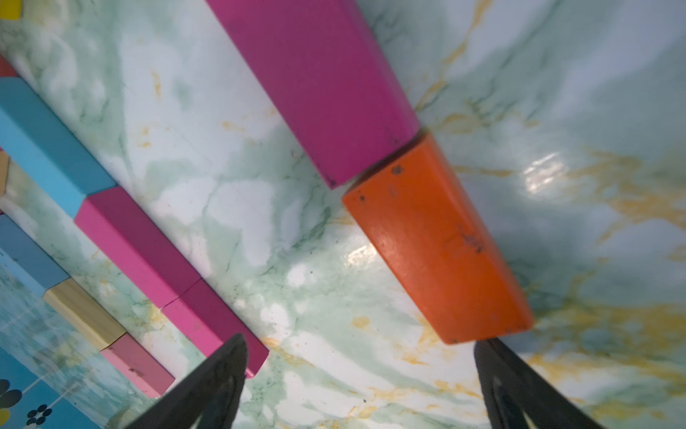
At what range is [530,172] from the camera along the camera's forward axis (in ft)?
0.216

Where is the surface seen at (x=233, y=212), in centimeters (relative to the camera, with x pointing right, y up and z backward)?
(-5.4, -0.1, -10.6)

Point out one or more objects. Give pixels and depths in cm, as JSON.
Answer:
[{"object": "orange block", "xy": [435, 238], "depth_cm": 6.5}, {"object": "magenta block", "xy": [315, 84], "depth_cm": 5.9}]

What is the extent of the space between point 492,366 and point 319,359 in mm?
91

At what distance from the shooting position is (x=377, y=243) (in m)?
0.072

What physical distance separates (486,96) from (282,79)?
0.052 m

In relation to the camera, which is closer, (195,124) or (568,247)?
(568,247)

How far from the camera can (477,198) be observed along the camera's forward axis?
0.239 feet

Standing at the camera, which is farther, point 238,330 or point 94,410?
point 94,410

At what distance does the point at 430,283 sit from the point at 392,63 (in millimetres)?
59

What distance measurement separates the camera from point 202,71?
0.082 metres

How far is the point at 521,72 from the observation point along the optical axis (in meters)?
0.057

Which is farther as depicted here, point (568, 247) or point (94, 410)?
point (94, 410)

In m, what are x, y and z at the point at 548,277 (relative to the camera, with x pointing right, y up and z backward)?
(0.062, -0.020, -0.077)

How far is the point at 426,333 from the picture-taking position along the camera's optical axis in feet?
0.338

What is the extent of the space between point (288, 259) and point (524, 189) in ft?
0.302

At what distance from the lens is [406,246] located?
0.069m

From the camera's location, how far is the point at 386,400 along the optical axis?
0.134m
